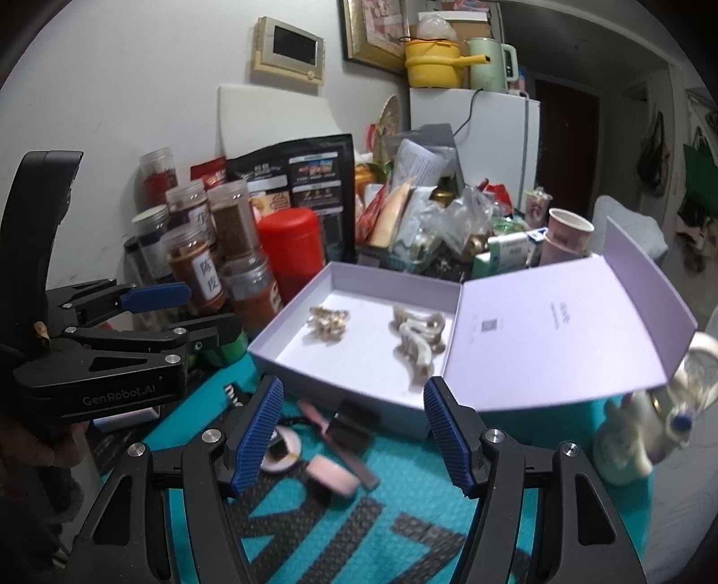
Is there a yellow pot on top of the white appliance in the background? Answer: Yes, there is.
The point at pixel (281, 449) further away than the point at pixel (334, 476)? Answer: Yes.
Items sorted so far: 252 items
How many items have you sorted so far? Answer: 252 items
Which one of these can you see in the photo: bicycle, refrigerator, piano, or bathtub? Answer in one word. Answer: Refrigerator
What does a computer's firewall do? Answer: Blocks unwanted network traffic
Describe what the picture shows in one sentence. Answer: An open lavender box with a white interior holds a few hair clips on a cluttered table with a teal covering, with jars and bags behind it and black and blue gripper jaws in the foreground.
